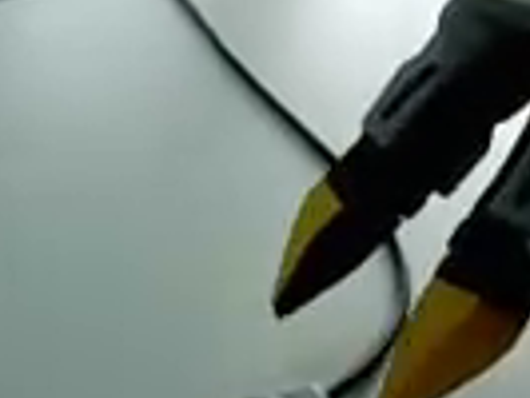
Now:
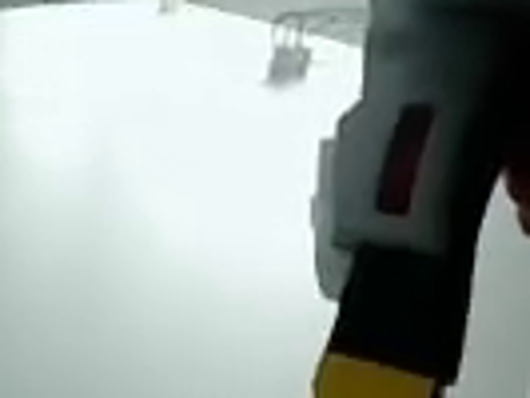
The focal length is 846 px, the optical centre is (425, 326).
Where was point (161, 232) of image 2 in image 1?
hidden
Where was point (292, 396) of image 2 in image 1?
out of view
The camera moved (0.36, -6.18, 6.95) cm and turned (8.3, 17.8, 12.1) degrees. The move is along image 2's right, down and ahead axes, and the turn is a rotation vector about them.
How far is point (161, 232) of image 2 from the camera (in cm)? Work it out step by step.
In image 1: hidden, so can't triangulate
Estimated depth: about 63.8 cm
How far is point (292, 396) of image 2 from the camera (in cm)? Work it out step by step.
In image 1: out of view, so can't triangulate
Estimated depth: about 47.4 cm
